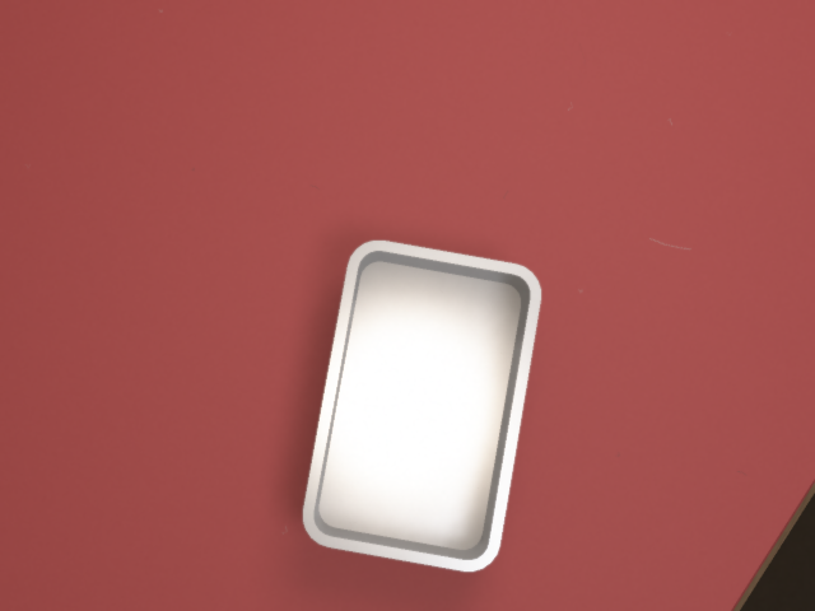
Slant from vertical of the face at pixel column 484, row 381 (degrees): 90
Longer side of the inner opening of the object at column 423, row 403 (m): 0.180
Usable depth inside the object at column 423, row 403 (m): 0.055
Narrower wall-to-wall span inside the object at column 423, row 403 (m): 0.110
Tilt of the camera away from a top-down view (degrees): 5
